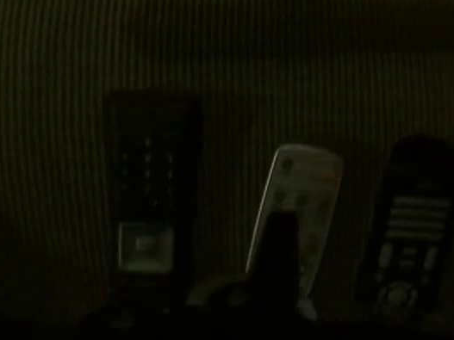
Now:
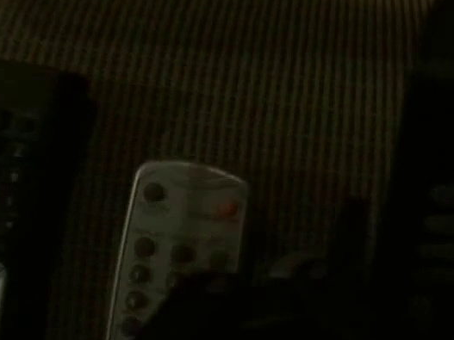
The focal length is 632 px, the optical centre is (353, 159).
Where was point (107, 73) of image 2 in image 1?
[205, 84]
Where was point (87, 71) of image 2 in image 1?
[191, 85]
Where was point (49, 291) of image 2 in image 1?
[195, 231]
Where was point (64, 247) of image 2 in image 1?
[200, 205]
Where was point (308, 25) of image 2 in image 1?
[339, 28]
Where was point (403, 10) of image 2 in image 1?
[405, 4]
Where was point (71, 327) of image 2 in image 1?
[211, 250]
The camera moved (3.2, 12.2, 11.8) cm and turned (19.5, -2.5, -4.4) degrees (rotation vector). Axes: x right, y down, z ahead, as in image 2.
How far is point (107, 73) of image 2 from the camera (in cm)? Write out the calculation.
Match in image 1: (205, 84)
Lens distortion: small
Without the rotation = (205, 84) rotated by (-19.5, 2.5, 4.4) degrees = (230, 291)
Shift in y = 291 - 73 = 218 px
Pixels from centre = 291 - 159 = 132 px
Depth = (focal length * move down - pixels from centre * move ahead) / shift = (632 * 12.2 - 132 * 11.8) / 218 = (7710.4 - 1557.6) / 218 = 6152.8 / 218 = 28.2 cm
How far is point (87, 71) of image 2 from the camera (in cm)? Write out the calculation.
Match in image 1: (191, 85)
Lens distortion: small
Without the rotation = (191, 85) rotated by (-19.5, 2.5, 4.4) degrees = (216, 291)
Shift in y = 291 - 71 = 220 px
Pixels from centre = 291 - 159 = 132 px
Depth = (focal length * move down - pixels from centre * move ahead) / shift = (632 * 12.2 - 132 * 11.8) / 220 = (7710.4 - 1557.6) / 220 = 6152.8 / 220 = 28.0 cm
